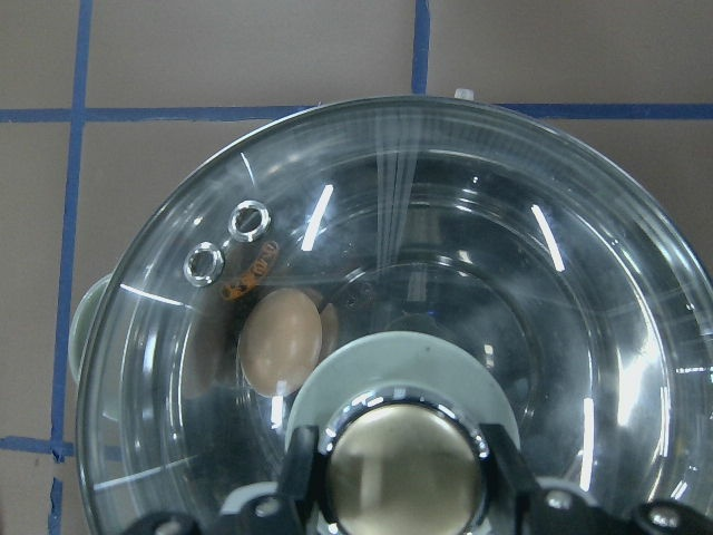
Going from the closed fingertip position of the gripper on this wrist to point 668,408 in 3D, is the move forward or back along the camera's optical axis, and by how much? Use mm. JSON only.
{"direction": "forward", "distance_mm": 33}

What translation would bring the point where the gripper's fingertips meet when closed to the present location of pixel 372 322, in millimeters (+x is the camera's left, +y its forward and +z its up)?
(4, 117, 28)

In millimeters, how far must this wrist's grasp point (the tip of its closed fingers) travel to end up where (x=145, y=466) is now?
111

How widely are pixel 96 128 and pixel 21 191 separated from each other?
0.073m

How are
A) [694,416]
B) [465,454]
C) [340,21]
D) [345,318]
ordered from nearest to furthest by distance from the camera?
[465,454]
[694,416]
[345,318]
[340,21]

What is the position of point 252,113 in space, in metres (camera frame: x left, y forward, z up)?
(0.073, 0.353, 0.105)

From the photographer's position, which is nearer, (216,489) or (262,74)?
(216,489)

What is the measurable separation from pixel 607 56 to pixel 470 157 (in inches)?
7.02

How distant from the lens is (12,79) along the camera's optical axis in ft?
1.255

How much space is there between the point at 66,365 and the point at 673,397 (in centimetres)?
36.7

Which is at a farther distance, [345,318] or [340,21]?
[340,21]

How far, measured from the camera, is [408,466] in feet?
0.421

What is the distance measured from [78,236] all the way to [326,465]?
312mm

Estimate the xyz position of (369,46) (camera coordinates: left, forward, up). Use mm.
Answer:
(-7, 345, 147)

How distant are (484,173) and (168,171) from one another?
236 millimetres

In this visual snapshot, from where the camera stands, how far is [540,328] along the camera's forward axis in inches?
10.12

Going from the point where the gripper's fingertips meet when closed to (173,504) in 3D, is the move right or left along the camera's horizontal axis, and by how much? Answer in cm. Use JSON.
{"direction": "left", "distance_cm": 8.8}

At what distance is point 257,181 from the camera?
212mm

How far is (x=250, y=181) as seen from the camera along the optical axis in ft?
0.692

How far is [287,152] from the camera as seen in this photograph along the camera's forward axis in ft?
0.686

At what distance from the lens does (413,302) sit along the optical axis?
28.1 cm

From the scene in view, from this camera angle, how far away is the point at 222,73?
14.12 inches

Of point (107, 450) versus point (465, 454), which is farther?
point (107, 450)

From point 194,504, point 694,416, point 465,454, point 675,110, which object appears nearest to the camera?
point 465,454

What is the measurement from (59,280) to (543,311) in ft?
1.065

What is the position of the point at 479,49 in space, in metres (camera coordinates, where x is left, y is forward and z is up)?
(-0.078, 0.334, 0.141)

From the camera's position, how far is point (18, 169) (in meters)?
0.378
